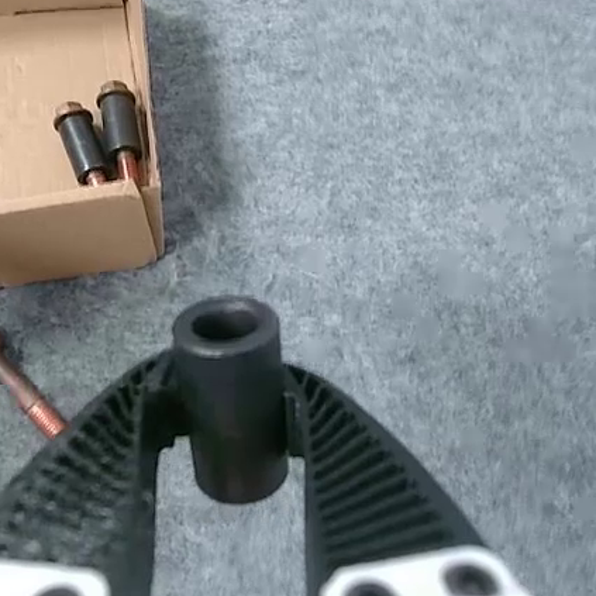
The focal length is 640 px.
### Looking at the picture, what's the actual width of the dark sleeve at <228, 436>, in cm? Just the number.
1.9

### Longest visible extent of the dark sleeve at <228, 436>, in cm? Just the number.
4.3

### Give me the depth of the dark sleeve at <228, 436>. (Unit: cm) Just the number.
12.3

